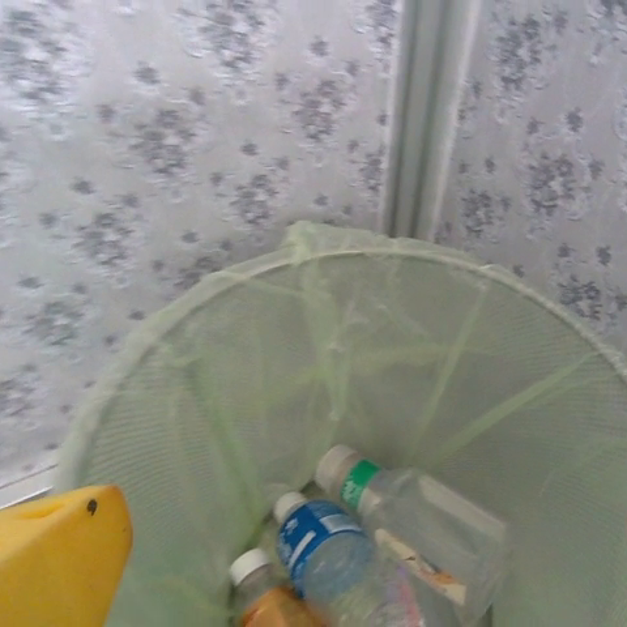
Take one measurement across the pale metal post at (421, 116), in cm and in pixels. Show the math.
Actual size ≈ 4.9 cm
Edges: (394, 113), (454, 120)
Size in the image = sqrt((454 - 394)^2 + (120 - 113)^2) = 60 px
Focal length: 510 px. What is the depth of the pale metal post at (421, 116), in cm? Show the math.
Distance from the camera = focal length * actual size / size in the image = 510 * 4.9 / 60 = 41.6 cm
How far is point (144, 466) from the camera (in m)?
0.24
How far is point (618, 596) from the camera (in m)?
0.25
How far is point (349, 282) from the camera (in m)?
0.30
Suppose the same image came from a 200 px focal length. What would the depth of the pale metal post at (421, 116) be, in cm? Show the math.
Distance from the camera = focal length * actual size / size in the image = 200 * 4.9 / 60 = 16.3 cm
